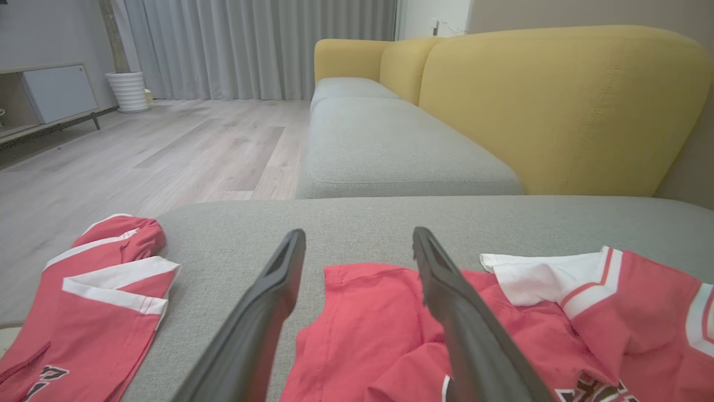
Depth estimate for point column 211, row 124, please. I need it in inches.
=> Relative to the camera, point column 211, row 124 sits at a depth of 92.1 in.
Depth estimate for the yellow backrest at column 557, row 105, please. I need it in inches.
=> Relative to the camera, the yellow backrest at column 557, row 105 sits at a depth of 24.5 in.
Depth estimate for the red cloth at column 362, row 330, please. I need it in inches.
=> Relative to the camera, the red cloth at column 362, row 330 sits at a depth of 8.3 in.
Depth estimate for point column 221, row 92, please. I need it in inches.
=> Relative to the camera, point column 221, row 92 sits at a depth of 134.4 in.
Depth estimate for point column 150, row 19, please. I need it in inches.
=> Relative to the camera, point column 150, row 19 sits at a depth of 115.9 in.
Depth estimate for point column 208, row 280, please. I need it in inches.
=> Relative to the camera, point column 208, row 280 sits at a depth of 11.4 in.
